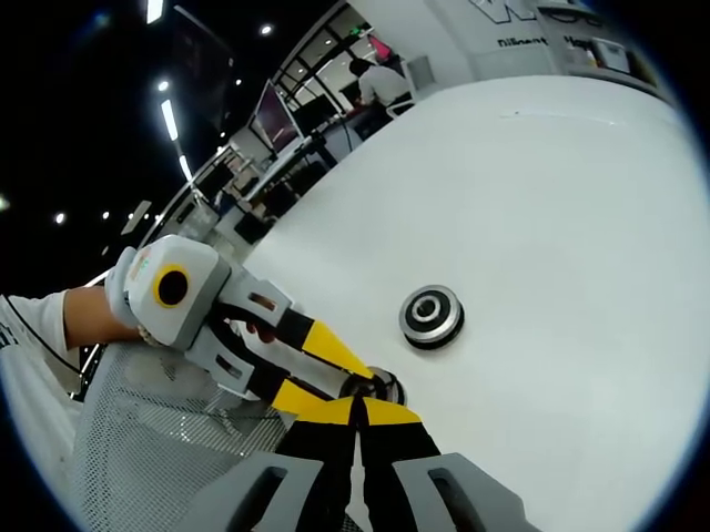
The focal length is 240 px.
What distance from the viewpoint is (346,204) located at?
38.4 cm

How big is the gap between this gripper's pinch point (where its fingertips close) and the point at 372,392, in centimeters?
0.8

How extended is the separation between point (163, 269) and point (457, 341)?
0.190 m

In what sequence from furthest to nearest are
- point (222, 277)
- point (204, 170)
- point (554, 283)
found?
point (204, 170)
point (222, 277)
point (554, 283)

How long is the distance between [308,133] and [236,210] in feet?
10.933

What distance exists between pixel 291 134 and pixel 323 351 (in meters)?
0.720

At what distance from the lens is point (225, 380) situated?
131 millimetres

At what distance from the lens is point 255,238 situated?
3.573 metres

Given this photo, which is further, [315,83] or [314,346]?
[315,83]

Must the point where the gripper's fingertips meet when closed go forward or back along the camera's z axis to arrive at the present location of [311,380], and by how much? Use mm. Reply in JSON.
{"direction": "forward", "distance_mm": 63}

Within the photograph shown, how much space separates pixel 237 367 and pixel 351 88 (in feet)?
12.376

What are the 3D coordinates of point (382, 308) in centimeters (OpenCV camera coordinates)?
(2.0, 2.2, 19.6)

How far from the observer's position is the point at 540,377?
0.094 metres

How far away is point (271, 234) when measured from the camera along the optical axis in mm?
539

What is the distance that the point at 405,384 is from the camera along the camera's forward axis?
14.3cm

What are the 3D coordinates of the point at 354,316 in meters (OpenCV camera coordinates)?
(-0.003, 0.031, 0.209)

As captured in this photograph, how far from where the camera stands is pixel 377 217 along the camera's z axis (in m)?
0.296

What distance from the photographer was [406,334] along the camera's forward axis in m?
0.146

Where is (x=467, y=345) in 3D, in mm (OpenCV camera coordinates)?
(70, 40, 135)

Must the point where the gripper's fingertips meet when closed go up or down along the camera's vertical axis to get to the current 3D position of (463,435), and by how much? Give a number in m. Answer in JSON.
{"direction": "down", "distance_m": 0.024}

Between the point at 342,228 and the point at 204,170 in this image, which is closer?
the point at 342,228

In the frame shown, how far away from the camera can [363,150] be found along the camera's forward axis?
1.932ft

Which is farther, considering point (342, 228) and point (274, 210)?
point (274, 210)

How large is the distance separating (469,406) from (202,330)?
0.607ft

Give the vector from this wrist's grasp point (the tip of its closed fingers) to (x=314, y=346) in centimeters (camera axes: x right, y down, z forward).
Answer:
(-3.1, -2.3, 1.2)

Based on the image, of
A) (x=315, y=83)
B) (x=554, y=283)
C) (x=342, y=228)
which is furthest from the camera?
(x=315, y=83)

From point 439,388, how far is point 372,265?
0.473ft
